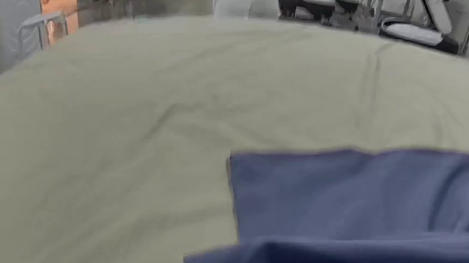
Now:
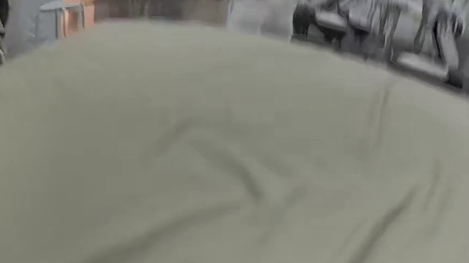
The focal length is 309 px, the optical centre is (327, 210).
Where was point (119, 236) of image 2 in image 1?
[111, 227]
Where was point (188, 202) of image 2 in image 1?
[179, 184]
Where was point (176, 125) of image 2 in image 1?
[163, 112]
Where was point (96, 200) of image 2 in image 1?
[86, 195]
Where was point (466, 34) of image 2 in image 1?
out of view
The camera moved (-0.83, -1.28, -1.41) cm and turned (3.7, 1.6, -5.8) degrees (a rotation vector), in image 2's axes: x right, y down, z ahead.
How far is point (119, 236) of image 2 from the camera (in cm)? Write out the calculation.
Match in image 1: (111, 227)
Lens distortion: too large to triangulate
Depth: about 21.5 cm
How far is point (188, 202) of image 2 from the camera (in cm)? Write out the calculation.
Match in image 1: (179, 184)
Lens distortion: too large to triangulate
Depth: about 26.9 cm
